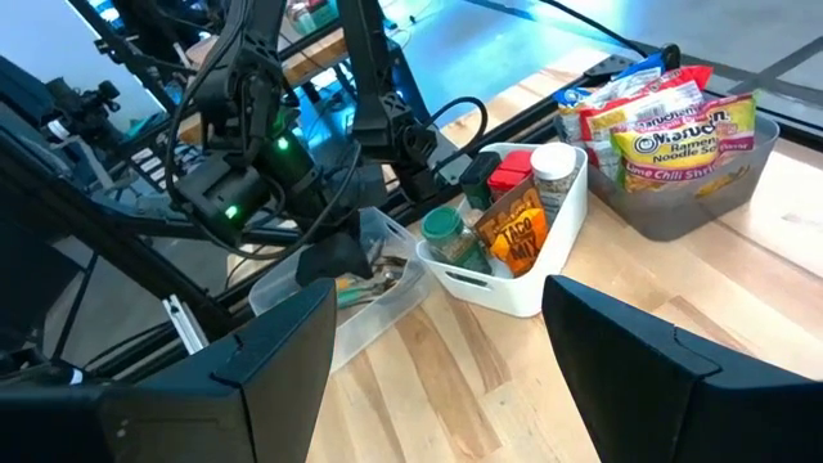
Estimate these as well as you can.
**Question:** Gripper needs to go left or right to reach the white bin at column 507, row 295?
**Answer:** Right

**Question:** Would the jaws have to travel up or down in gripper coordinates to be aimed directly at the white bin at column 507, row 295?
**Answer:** Down

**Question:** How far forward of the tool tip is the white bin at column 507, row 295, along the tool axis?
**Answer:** Approximately 27.5cm

